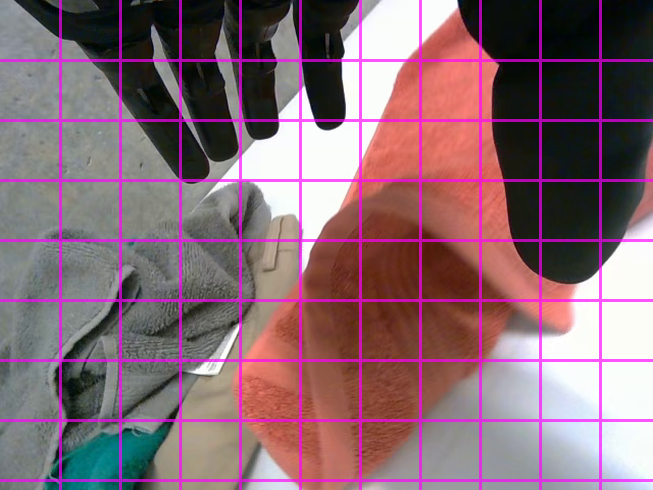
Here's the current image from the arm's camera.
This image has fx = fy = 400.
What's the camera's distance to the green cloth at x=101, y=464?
0.24 m
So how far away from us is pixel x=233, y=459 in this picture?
0.23 m
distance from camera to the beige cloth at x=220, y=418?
0.26 m
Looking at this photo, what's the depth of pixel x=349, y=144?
0.44 m
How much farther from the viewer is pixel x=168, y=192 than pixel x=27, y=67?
0.13 m
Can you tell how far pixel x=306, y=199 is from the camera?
0.42 m
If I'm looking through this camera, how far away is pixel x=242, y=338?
0.31 m
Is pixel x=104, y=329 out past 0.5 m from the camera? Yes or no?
No
